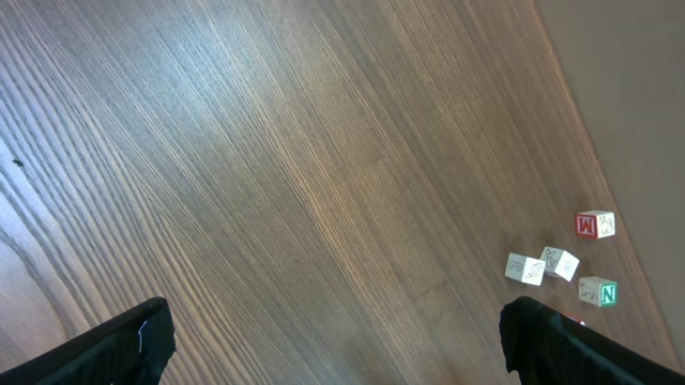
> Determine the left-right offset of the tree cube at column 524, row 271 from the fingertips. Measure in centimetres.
21.4 cm right
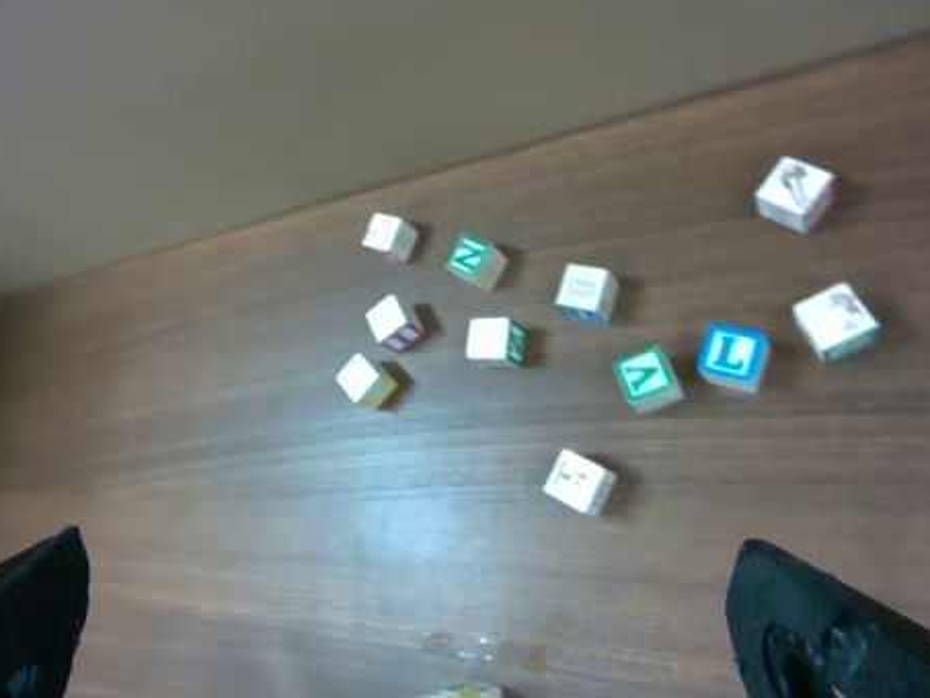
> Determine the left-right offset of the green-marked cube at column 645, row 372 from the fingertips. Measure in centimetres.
14.5 cm right
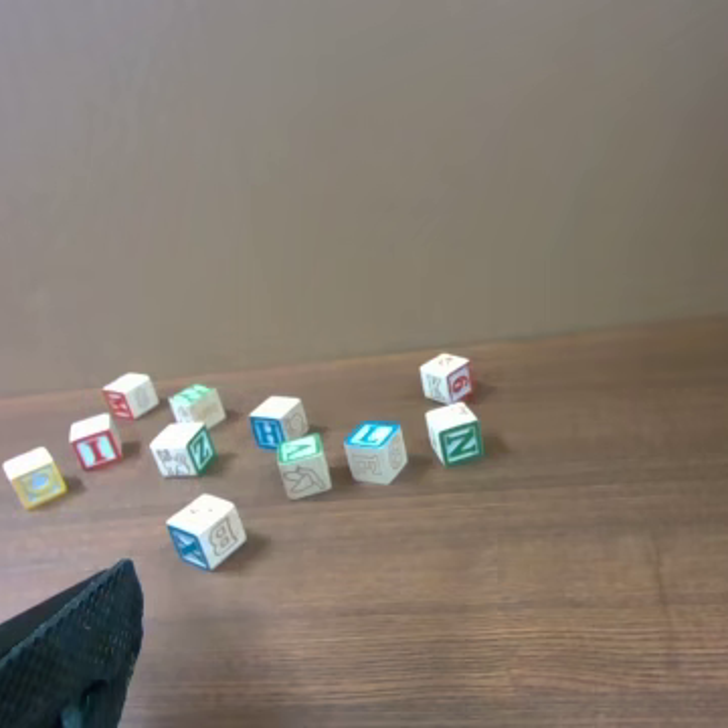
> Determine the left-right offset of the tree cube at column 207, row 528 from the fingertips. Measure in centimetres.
14.9 cm left
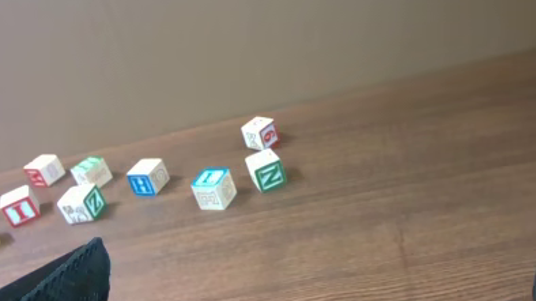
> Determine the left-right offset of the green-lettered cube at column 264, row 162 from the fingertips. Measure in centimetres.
6.1 cm left
